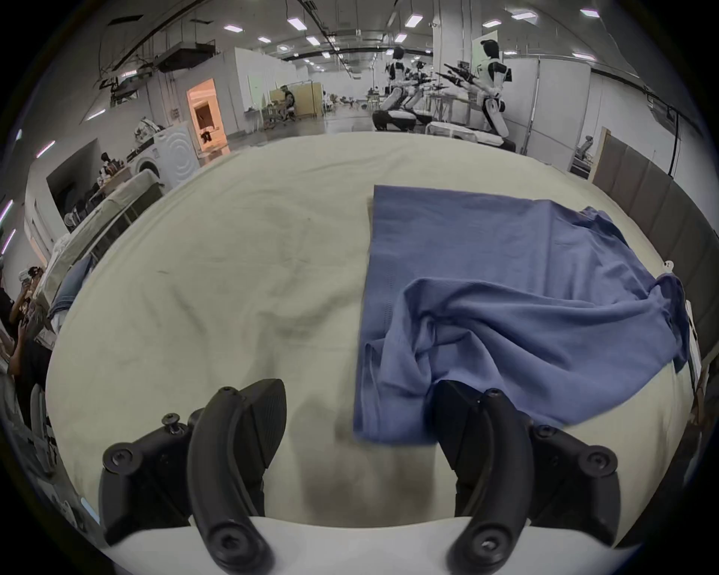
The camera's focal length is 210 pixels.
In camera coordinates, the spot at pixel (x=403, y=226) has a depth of 20.7 cm.
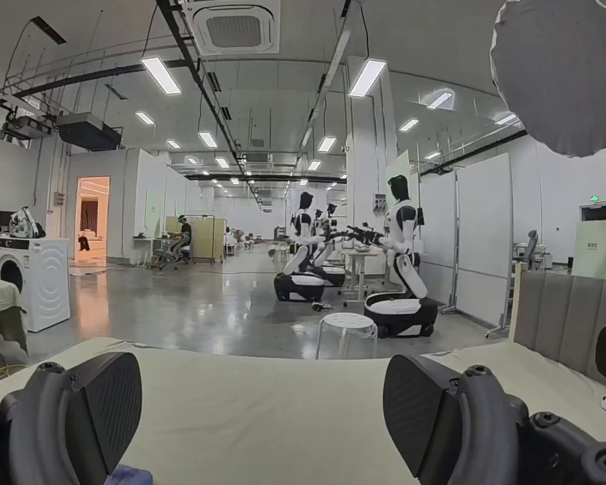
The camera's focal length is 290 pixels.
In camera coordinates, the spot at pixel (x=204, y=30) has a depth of 252.4 cm.
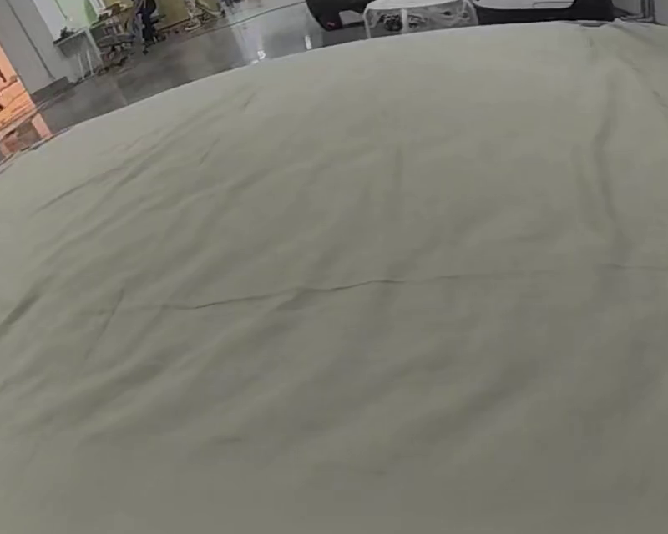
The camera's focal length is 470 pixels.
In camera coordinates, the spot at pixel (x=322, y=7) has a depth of 344.9 cm.
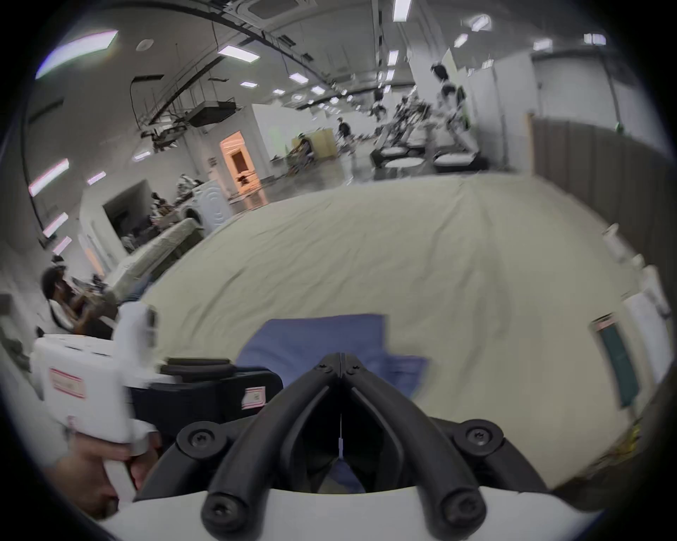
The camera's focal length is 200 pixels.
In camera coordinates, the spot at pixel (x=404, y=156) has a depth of 323.2 cm.
